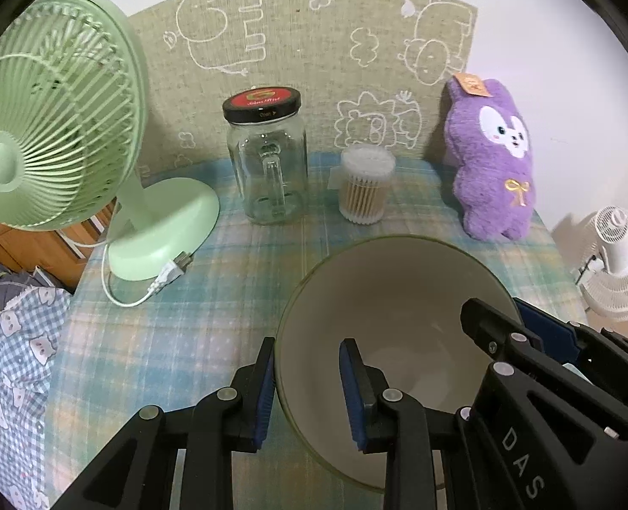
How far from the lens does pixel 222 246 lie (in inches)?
10.84

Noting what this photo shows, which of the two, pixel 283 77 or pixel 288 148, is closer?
pixel 288 148

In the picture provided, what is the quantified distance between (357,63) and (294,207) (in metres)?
0.203

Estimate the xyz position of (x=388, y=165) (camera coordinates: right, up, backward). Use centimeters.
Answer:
(7.5, 9.1, -24.5)

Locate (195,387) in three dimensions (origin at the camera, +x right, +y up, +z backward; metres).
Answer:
(-0.100, -0.110, -0.182)

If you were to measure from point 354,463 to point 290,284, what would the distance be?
179 millimetres

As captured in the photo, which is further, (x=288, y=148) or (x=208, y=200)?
(x=208, y=200)

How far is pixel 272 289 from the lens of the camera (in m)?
0.242

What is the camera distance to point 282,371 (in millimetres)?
94

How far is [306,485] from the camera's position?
13.6 cm

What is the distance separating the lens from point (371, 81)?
0.277 m

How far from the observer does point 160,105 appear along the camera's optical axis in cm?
27.6

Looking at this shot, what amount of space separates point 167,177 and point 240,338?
297 millimetres

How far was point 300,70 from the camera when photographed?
0.872 feet

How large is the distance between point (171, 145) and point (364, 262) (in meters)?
0.358

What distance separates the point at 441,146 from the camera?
34.8cm

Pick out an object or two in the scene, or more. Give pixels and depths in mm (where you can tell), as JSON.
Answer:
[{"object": "green fan", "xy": [46, 116]}, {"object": "purple plush", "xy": [496, 159], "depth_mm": 231}, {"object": "bowl", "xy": [394, 303], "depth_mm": 144}, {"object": "empty lidded jar", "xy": [269, 167], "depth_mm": 215}, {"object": "tub", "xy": [365, 186], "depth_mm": 249}]
